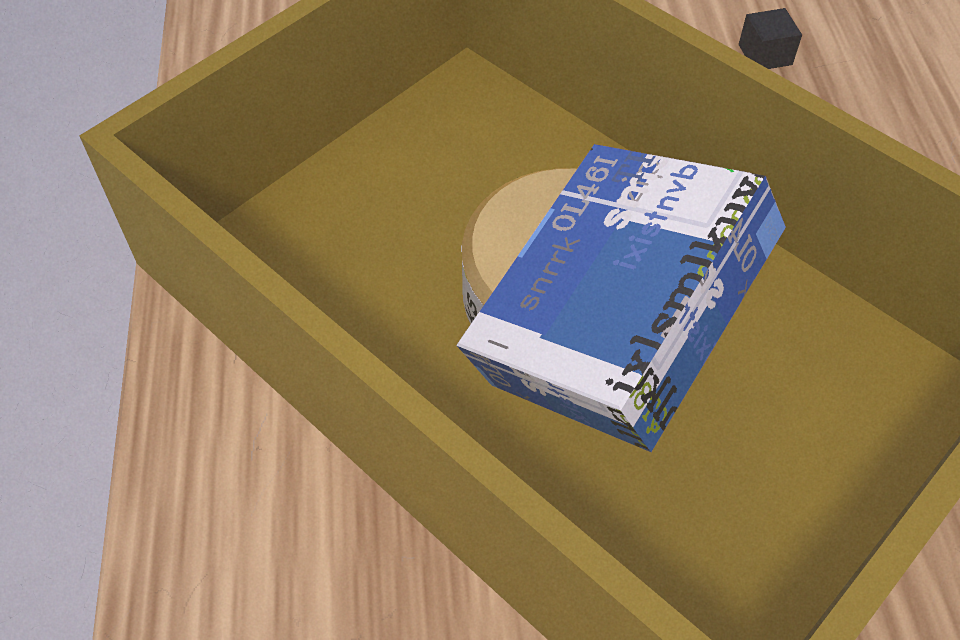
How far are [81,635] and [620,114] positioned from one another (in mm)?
831

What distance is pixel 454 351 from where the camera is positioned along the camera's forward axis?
0.40m

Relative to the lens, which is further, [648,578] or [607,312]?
[648,578]

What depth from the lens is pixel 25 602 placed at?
1.03 meters

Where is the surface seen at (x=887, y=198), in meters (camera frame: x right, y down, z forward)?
(0.149, -0.044, 0.372)

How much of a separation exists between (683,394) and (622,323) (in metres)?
0.03

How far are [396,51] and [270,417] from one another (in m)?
0.18

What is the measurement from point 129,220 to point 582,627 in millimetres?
228

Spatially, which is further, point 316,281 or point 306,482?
point 316,281

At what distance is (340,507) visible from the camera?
0.36 m

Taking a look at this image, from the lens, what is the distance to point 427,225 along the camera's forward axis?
435mm

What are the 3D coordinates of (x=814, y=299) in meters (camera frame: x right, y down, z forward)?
(0.136, -0.008, 0.412)

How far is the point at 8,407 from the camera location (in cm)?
116.1

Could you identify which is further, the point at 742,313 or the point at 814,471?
the point at 742,313

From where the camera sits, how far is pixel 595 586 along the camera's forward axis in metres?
0.27

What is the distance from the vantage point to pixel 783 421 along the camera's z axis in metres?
0.38

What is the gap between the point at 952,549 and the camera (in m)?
0.35
